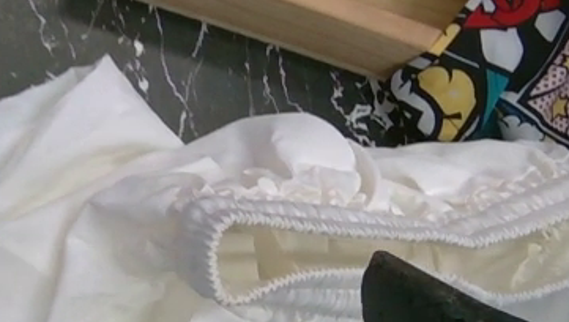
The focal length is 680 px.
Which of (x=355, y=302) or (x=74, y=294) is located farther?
(x=355, y=302)

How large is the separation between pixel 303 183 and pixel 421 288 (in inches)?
7.55

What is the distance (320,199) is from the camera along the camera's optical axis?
31.1 centimetres

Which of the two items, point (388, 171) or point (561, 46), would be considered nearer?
point (388, 171)

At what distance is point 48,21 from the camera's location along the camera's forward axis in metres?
0.363

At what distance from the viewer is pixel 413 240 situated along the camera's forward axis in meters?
0.305

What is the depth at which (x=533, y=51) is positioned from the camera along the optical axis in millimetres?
441

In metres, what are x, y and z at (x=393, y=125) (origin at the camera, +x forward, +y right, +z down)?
(0.465, 0.069, -0.023)

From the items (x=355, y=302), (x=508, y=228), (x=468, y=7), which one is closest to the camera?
(x=355, y=302)

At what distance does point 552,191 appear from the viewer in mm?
369

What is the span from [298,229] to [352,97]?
0.637ft

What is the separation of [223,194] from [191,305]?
0.050m

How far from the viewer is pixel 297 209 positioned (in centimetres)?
28.1

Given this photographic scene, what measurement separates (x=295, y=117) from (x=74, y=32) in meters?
0.132

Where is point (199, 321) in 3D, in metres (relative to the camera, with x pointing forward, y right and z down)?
(0.286, -0.036, 0.068)

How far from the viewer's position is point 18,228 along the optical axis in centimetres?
28.7

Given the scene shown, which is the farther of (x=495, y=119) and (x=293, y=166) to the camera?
(x=495, y=119)

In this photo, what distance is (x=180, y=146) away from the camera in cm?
35.6

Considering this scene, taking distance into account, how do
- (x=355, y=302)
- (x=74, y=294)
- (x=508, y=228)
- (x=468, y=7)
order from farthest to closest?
(x=468, y=7)
(x=508, y=228)
(x=355, y=302)
(x=74, y=294)

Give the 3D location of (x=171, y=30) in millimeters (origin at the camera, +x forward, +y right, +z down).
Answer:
(399, -67, -77)

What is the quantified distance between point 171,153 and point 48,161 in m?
0.063

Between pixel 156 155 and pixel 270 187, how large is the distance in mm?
76

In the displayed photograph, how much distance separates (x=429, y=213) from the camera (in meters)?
0.354
